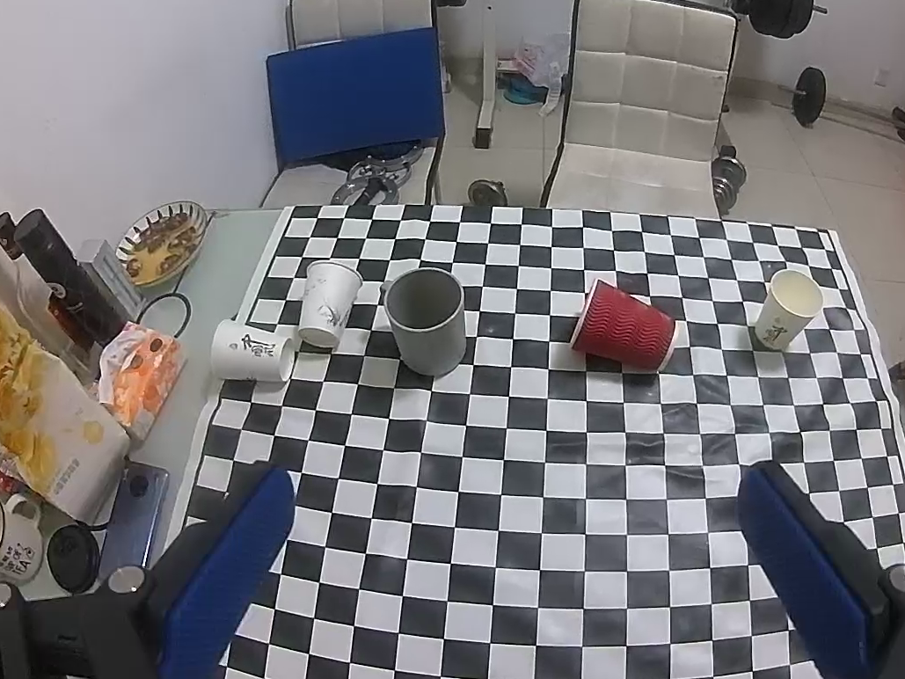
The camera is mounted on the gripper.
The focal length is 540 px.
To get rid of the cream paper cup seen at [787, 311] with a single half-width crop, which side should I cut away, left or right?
Right

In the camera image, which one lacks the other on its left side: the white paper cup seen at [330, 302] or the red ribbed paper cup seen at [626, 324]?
The white paper cup

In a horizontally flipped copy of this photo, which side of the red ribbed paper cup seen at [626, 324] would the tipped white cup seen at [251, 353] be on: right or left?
Right

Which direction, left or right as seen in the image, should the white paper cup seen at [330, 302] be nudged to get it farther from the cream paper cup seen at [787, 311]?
Left

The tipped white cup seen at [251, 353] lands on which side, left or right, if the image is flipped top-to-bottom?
Left

